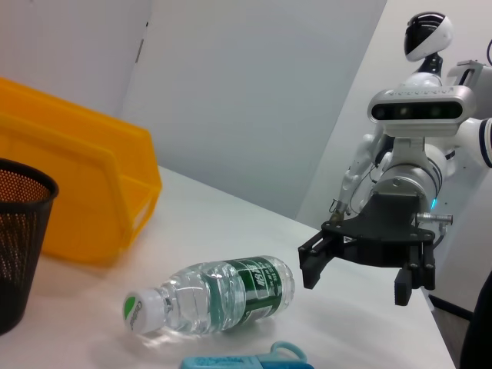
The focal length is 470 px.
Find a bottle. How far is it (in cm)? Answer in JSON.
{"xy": [211, 295], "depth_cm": 38.7}
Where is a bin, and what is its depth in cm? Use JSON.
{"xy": [78, 193], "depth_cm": 41.8}
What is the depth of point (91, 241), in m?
0.43
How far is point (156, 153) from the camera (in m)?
0.91
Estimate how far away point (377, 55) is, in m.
2.46
